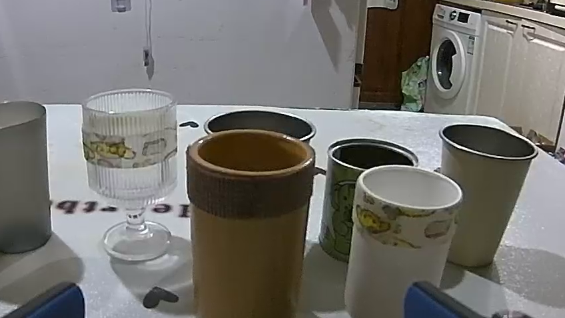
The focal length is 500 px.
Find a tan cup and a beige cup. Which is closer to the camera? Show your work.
Tan cup: pixel (246, 180), depth ≈ 25.3 cm
Beige cup: pixel (484, 159), depth ≈ 33.5 cm
Comparison: 25.3 < 33.5
Closer to the camera: tan cup
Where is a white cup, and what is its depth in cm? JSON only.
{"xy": [406, 211], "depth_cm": 25.7}
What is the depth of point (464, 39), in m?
2.71
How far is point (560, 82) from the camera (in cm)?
185.2
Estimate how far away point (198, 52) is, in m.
1.36
